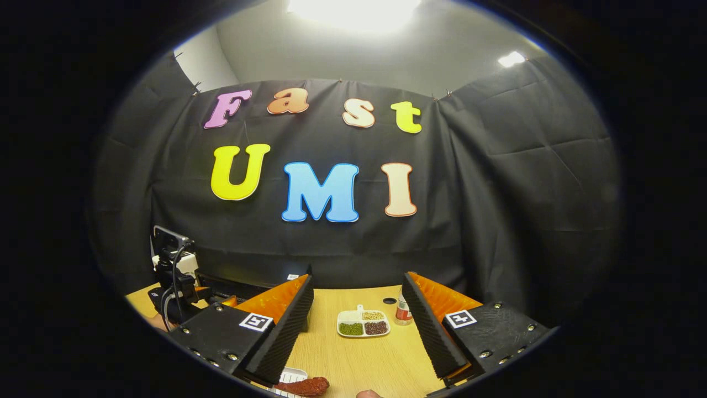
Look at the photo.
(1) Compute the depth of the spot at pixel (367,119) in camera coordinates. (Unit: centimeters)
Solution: About 88.3 centimeters.
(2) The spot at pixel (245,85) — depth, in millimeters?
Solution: About 762 millimeters.
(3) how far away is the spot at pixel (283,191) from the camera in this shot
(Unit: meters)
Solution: About 0.745 meters.
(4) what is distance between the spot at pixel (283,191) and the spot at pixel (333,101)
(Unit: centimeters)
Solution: About 64.2 centimeters.
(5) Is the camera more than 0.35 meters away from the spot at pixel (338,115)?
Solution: Yes.
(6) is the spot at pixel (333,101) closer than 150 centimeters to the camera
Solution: Yes.
